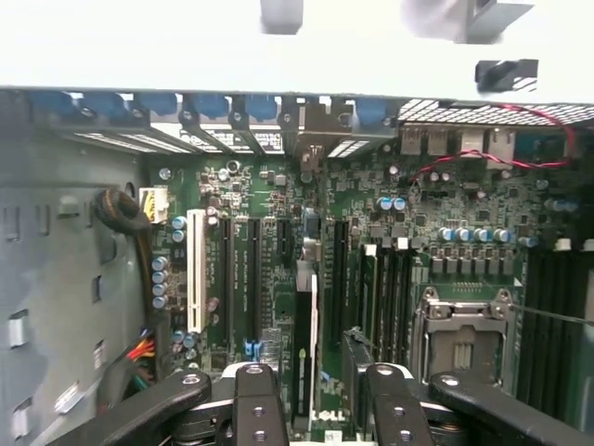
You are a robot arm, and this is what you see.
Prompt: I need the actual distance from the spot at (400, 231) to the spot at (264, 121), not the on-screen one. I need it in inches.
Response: 5.9 inches

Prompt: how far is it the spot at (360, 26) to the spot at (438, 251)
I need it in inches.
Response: 6.9 inches

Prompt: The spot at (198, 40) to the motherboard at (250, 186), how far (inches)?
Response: 6.2 inches

